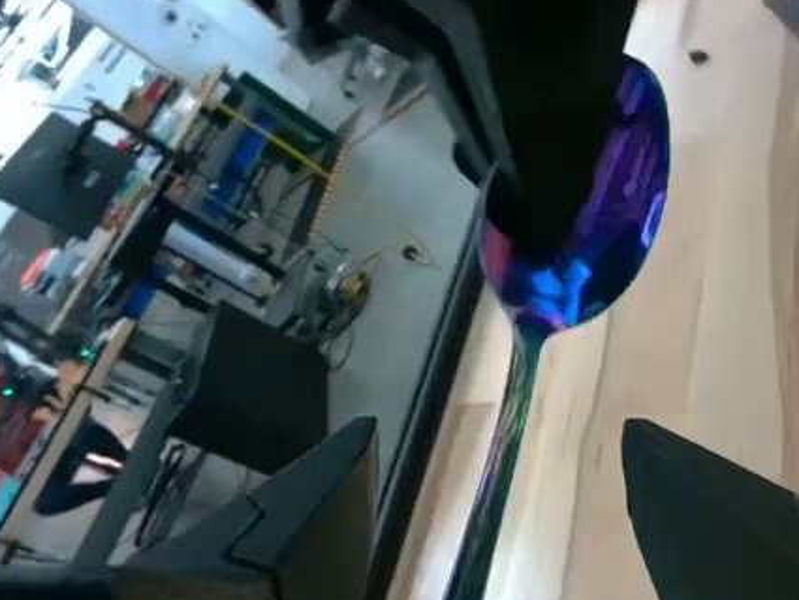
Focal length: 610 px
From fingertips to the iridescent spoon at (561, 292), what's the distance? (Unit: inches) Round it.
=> About 2 in.
